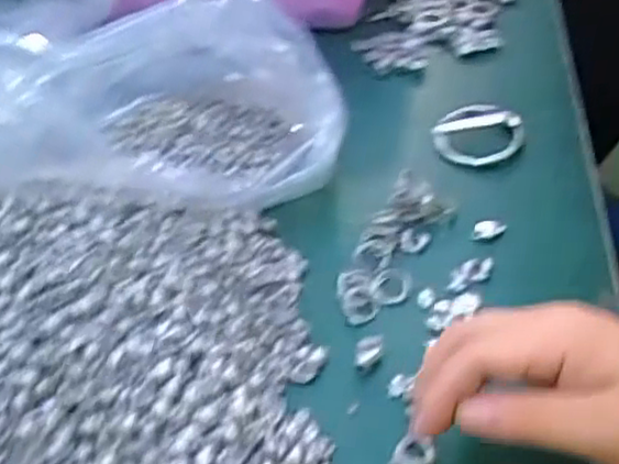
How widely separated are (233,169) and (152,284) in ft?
0.410

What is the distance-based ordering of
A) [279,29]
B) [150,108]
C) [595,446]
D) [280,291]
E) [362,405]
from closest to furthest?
1. [595,446]
2. [362,405]
3. [280,291]
4. [279,29]
5. [150,108]

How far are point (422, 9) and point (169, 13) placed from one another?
250 mm

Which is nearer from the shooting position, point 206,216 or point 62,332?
point 62,332

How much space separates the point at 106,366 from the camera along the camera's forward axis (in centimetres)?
39.8

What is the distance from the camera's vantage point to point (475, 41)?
0.626 m

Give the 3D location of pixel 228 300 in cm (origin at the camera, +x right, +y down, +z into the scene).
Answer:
(-4.6, 3.9, 44.1)

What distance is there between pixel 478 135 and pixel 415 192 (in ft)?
0.255

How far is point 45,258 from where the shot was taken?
1.432 feet

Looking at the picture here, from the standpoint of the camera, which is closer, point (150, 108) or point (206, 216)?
point (206, 216)

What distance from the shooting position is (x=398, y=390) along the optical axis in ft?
1.334

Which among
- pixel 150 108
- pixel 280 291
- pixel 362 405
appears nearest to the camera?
pixel 362 405

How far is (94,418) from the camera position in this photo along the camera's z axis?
0.378 meters

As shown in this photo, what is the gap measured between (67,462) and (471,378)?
0.190 meters

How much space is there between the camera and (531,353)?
31.4 cm

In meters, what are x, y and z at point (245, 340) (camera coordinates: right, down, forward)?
(-0.035, 0.059, 0.428)

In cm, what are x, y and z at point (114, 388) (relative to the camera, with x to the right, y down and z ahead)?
(-9.9, 8.0, 39.7)

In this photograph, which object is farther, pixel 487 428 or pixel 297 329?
pixel 297 329

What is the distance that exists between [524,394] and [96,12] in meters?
0.486

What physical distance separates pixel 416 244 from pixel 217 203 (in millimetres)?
128

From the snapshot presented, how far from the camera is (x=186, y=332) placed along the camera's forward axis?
41.6 cm

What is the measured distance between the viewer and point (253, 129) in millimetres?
569

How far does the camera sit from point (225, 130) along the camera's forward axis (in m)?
0.563
